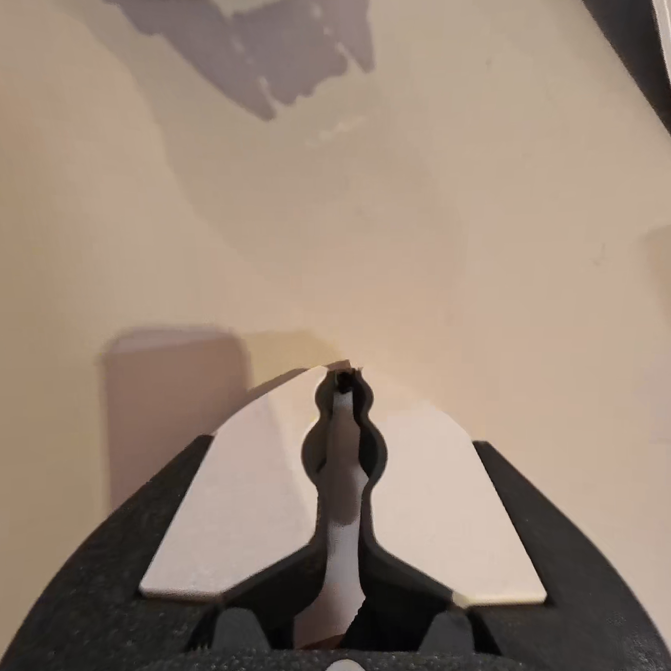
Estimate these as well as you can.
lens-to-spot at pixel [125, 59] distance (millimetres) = 176
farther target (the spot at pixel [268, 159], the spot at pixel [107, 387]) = spot at pixel [268, 159]
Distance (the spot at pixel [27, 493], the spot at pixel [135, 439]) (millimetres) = 38
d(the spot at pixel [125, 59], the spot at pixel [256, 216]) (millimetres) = 75
